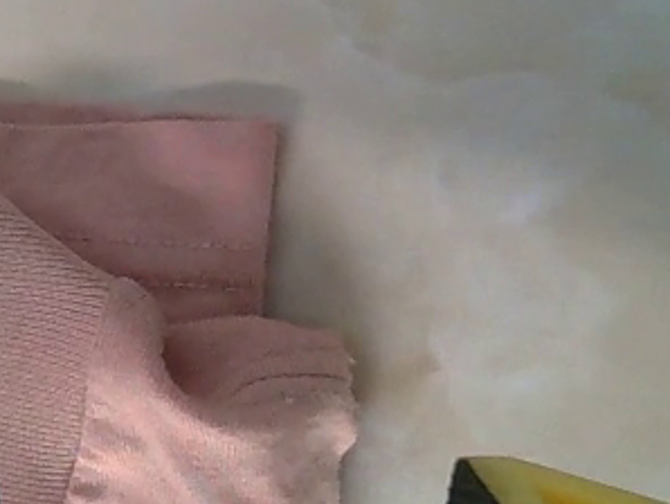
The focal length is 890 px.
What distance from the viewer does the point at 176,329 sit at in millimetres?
138

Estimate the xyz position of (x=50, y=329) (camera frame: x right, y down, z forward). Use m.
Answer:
(-0.044, 0.012, 0.134)

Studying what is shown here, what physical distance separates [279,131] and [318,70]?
0.038ft

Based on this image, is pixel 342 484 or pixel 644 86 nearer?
pixel 644 86

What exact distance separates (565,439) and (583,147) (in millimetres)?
43

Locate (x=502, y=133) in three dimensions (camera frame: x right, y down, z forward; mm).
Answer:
(24, -17, 132)

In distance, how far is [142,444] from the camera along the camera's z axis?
0.134 m

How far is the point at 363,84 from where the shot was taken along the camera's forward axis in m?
0.136

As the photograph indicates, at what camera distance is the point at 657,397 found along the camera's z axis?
133 mm

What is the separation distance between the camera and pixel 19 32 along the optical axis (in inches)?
5.90

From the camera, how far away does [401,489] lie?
0.477 feet

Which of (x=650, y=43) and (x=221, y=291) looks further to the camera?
(x=221, y=291)

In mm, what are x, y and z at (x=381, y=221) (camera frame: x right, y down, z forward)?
(7, -5, 139)

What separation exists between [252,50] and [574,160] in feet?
0.168

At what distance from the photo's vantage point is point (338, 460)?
14.2 centimetres

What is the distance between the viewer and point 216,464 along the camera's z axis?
131mm

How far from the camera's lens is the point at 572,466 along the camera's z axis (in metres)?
0.138

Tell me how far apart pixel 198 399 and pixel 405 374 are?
33 millimetres

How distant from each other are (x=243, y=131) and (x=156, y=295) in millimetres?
31

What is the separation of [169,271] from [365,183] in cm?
3.6
